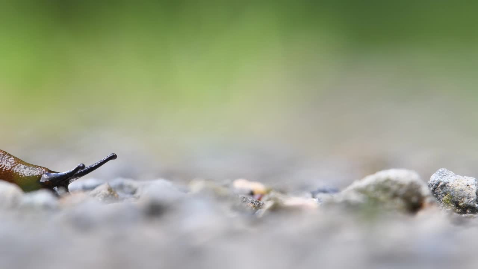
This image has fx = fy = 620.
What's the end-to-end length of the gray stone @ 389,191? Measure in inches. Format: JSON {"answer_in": 0.7}
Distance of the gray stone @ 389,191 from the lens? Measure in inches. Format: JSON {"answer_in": 4.8}
